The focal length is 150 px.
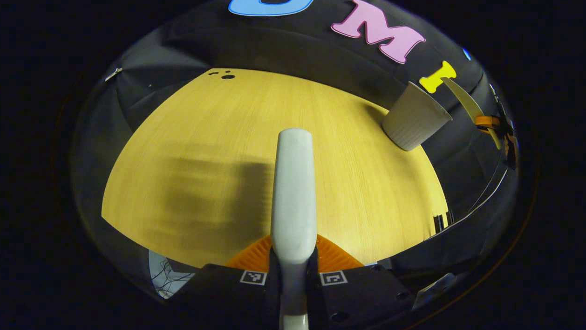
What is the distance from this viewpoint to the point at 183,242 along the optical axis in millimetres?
144

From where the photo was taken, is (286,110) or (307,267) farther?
(286,110)

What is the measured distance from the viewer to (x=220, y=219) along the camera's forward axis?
187 millimetres

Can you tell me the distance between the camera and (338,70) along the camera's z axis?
1.621 feet

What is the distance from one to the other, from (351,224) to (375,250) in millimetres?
88

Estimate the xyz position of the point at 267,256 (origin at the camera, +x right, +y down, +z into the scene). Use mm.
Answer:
(-19, 77, 90)

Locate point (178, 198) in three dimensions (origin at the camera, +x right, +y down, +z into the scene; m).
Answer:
(-0.183, 0.060, 0.182)

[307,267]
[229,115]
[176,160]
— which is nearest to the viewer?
[307,267]

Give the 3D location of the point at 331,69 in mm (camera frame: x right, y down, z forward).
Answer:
(163, -461, 495)

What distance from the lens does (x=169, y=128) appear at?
248 millimetres

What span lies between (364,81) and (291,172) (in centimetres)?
66.4

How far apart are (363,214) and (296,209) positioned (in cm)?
21.3

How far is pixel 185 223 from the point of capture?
0.536 ft

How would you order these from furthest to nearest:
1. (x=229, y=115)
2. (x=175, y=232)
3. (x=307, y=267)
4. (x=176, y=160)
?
(x=229, y=115), (x=176, y=160), (x=175, y=232), (x=307, y=267)

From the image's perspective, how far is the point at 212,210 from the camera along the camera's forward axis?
0.625 feet

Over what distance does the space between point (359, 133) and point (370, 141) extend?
0.043 metres

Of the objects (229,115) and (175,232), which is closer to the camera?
(175,232)

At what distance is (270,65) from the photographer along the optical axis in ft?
1.634

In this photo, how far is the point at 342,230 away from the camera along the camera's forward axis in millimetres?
227

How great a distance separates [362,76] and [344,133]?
0.379 m

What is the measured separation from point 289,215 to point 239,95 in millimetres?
421

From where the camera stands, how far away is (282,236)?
0.098m

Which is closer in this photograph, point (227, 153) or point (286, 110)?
point (227, 153)
